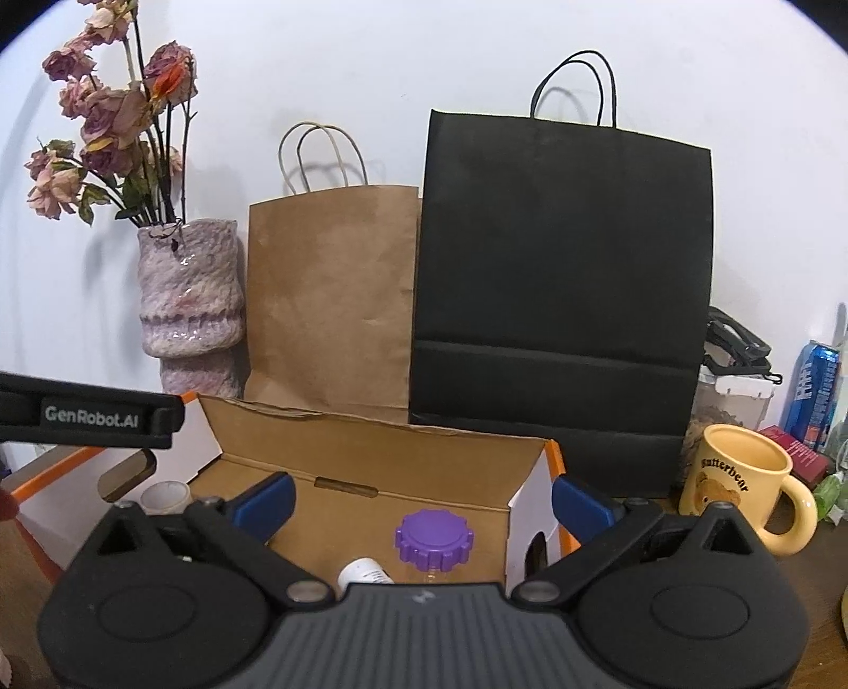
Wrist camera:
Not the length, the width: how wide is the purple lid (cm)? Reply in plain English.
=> To fit around the purple lid, the fingers should spread 5.3 cm.
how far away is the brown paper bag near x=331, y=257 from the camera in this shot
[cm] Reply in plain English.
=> The distance from the camera to the brown paper bag near x=331, y=257 is 36.6 cm.
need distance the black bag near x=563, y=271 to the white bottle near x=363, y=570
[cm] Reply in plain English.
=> distance from the black bag near x=563, y=271 to the white bottle near x=363, y=570 is roughly 25.5 cm
